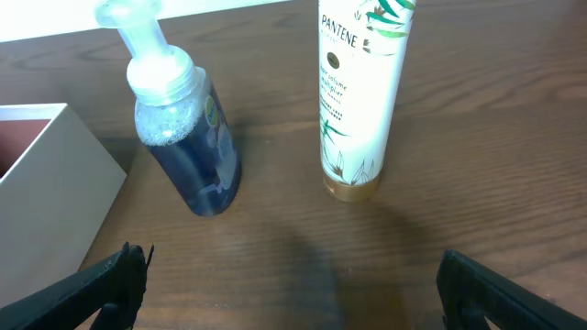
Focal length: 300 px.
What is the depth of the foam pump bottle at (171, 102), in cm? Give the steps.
True size ≈ 5.5 cm
Edges: (135, 116), (213, 88)
Size in the image = √((213 - 135)² + (116 - 88)²) = 83 px
Depth = focal length · true size / size in the image = 300 · 5.5 / 83 = 19.9 cm
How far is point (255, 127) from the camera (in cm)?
32.3
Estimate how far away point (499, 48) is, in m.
0.368
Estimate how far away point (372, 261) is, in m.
0.216
